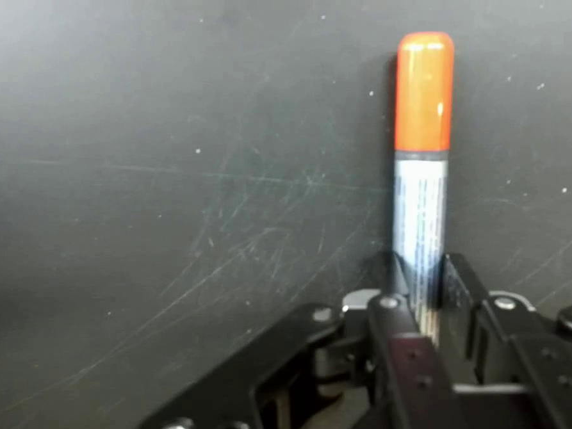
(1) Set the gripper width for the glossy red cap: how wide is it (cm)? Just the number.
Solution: 1.8
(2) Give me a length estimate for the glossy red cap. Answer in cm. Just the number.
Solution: 3.7
